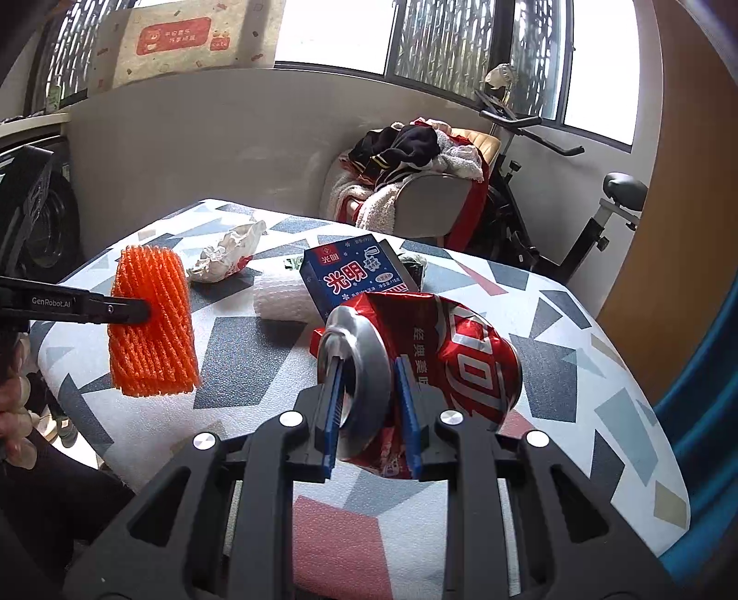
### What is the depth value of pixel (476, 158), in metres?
0.871

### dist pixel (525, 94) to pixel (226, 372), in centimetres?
208.9

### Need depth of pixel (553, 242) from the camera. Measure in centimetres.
112.7

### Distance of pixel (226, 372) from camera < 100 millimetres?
No.

